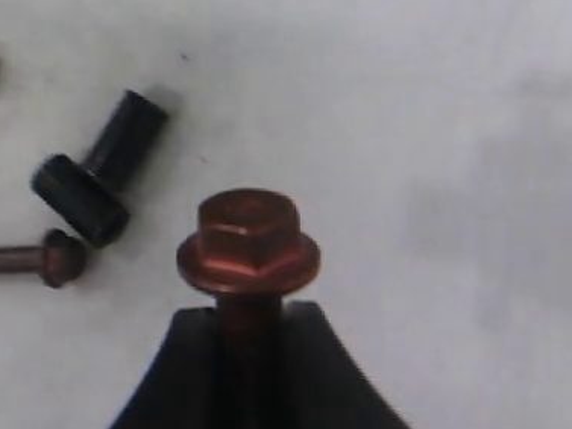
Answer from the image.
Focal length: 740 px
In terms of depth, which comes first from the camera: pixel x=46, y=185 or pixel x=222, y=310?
pixel x=222, y=310
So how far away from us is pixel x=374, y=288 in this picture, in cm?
25.8 centimeters
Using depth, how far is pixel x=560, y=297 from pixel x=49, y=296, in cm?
17.5 centimeters
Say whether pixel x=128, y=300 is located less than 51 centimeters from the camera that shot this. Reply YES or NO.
YES
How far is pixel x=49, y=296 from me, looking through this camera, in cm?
27.2 centimeters
